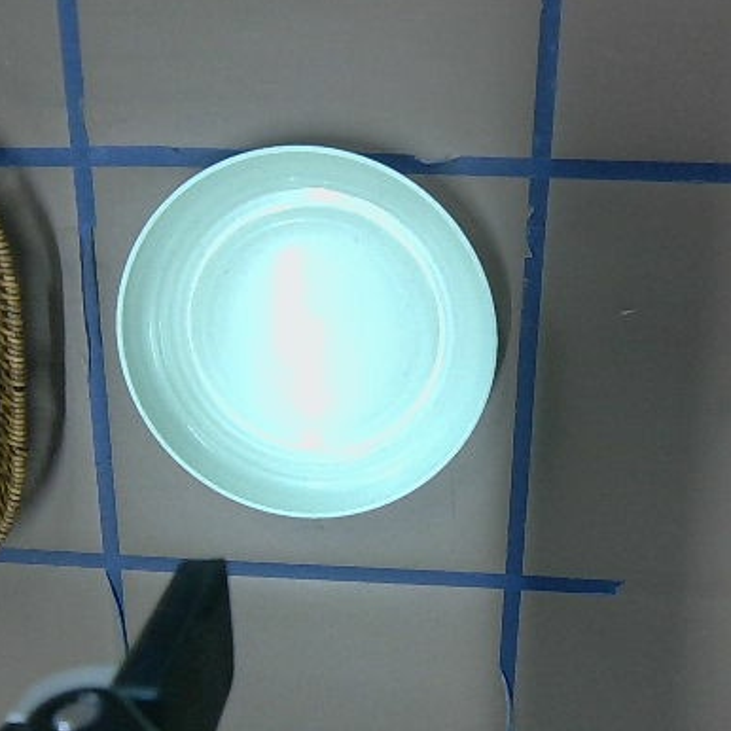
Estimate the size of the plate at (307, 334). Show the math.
Real size ≈ 19.6 cm
Edge pixels: (118, 331), (495, 331)
Size in the image = 495 - 118 = 377 px
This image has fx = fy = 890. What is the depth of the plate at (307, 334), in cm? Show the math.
Depth = focal length × real size / size in the image = 890 × 19.6 / 377 = 46.3 cm
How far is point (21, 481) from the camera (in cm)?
47.6
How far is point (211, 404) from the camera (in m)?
0.48
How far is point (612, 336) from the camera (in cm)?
47.1
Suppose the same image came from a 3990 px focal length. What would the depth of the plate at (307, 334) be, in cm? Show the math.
Depth = focal length × real size / size in the image = 3990 × 19.6 / 377 = 207.4 cm
